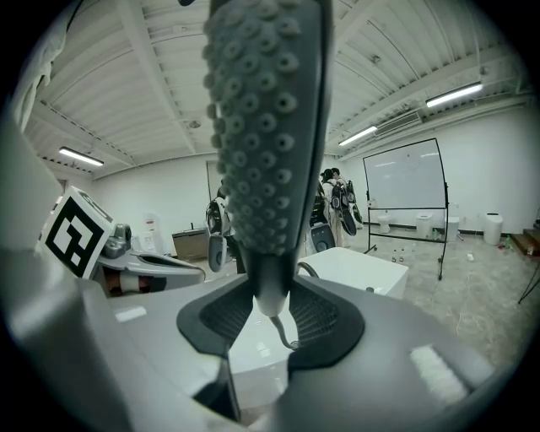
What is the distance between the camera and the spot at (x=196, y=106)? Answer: 147.0 cm
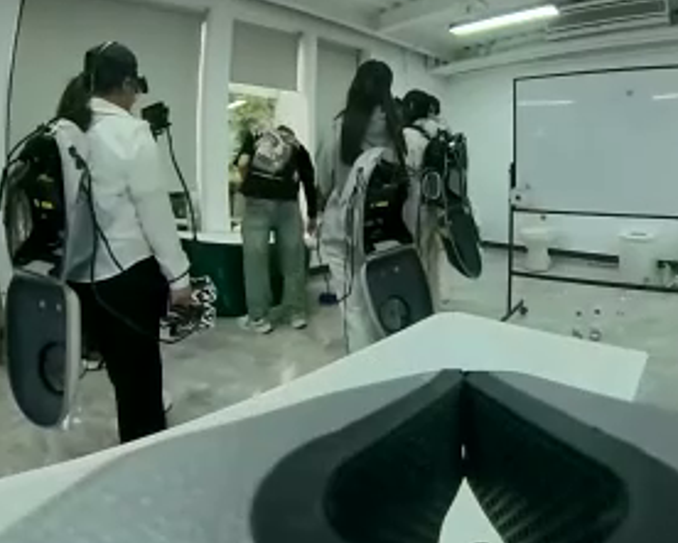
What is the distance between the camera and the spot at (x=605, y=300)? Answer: 236.3 cm
